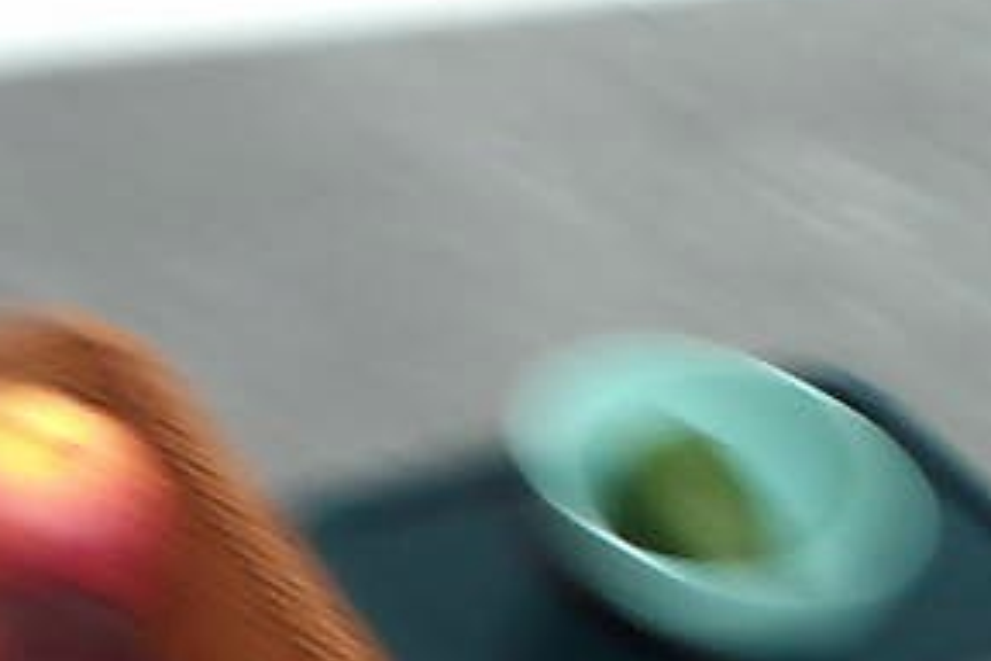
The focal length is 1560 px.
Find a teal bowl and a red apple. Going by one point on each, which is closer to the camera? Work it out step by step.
Teal bowl: at (851, 511), depth: about 53.0 cm
Red apple: at (56, 494), depth: about 45.4 cm
Depths: 45.4 < 53.0
Closer: red apple
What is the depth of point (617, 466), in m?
0.535
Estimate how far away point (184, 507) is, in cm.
48.0
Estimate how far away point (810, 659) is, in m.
0.528
